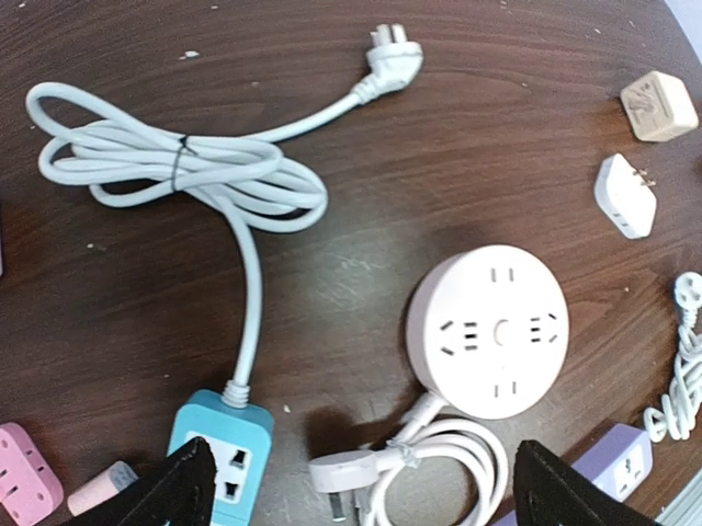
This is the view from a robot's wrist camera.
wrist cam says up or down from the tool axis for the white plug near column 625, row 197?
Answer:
up
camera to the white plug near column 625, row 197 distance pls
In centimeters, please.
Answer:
24.7 cm
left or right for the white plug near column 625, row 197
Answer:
right
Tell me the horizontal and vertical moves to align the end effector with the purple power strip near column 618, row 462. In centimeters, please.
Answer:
right 19.4 cm, down 13.0 cm
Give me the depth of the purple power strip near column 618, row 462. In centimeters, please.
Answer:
20.8 cm
